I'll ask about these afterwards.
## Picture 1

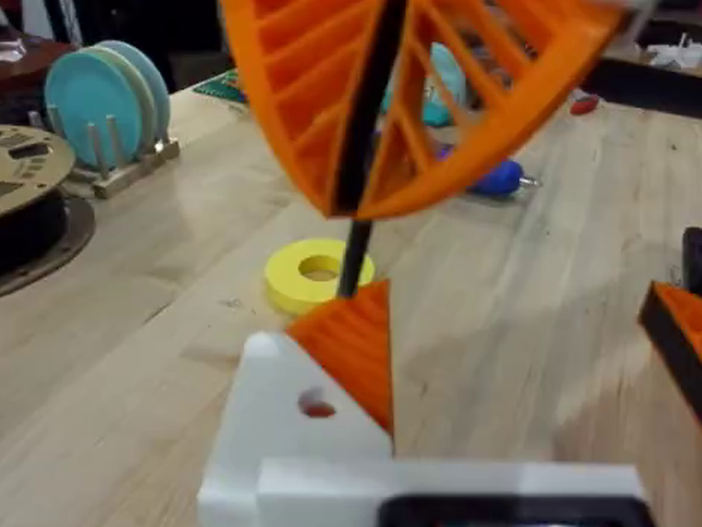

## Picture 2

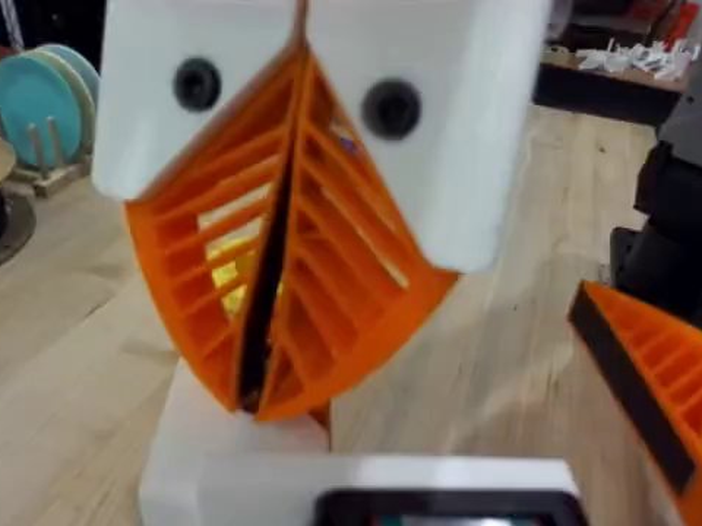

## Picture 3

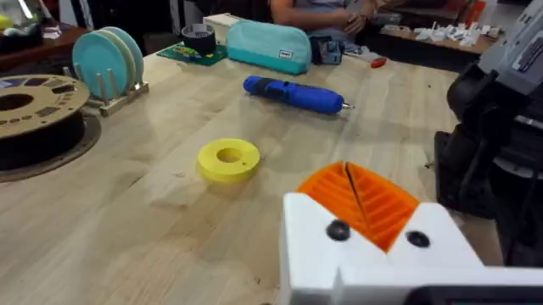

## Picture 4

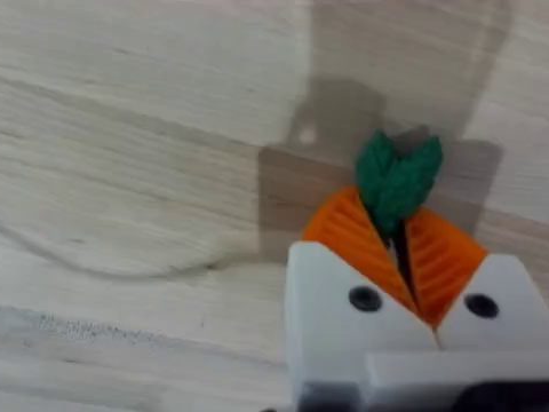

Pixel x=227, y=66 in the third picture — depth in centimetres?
78.9 cm
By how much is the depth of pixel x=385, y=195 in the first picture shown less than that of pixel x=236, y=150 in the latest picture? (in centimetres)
5.2 cm
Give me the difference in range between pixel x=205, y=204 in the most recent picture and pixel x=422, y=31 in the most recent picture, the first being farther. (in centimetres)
3.5 cm
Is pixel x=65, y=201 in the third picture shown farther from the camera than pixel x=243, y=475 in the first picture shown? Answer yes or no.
yes
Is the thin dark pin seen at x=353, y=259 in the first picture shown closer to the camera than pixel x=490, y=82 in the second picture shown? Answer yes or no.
no
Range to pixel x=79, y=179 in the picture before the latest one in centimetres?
41.6 cm
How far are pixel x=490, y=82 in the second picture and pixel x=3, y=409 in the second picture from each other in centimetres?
35.6 cm
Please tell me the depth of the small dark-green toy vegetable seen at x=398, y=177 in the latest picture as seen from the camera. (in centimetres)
17.4 cm
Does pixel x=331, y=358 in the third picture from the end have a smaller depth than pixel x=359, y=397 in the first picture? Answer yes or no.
no
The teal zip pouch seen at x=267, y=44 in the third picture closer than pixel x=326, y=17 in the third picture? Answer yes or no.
yes
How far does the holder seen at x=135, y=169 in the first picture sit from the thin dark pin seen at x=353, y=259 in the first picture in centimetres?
53.9 cm
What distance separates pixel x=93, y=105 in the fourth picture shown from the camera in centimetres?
16.8 cm
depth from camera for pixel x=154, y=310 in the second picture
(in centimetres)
41.5 cm
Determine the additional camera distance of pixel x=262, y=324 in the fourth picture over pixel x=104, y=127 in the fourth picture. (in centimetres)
5.7 cm
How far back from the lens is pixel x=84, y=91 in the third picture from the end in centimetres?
54.8 cm
